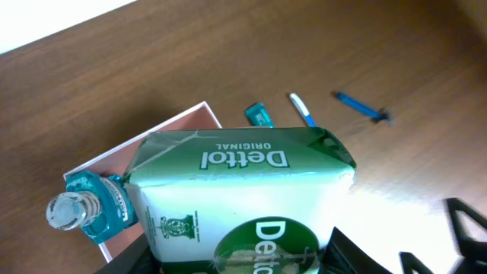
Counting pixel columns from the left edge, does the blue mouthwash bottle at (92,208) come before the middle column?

Yes.

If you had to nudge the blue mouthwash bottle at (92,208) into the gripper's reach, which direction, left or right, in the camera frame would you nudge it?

Right.

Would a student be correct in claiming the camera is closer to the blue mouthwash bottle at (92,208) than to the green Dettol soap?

No.

